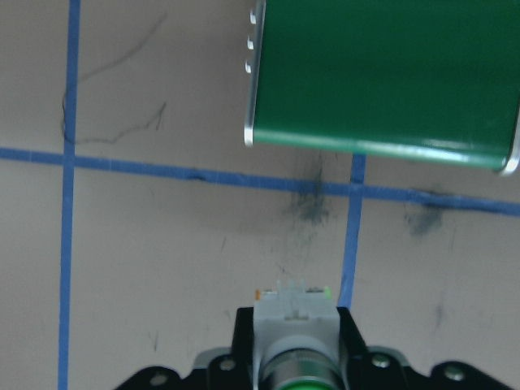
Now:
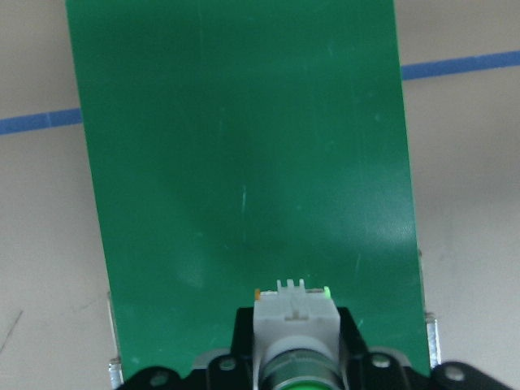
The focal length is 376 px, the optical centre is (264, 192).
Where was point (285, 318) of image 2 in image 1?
moved
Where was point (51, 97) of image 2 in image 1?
out of view
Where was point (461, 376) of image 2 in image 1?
on the gripper
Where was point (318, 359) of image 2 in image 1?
moved
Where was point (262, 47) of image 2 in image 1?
out of view
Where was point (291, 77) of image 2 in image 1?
out of view
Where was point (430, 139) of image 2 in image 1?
out of view
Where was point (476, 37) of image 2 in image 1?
out of view
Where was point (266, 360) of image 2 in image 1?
moved
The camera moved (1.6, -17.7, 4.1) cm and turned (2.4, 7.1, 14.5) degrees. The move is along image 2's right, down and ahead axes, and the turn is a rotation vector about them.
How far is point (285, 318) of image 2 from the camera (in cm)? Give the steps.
Same point in image 1: it moved, so can't triangulate
Depth ≈ 13.9 cm
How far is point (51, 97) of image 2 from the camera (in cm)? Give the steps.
Same point in image 1: out of view, so can't triangulate
Depth ≈ 24.0 cm
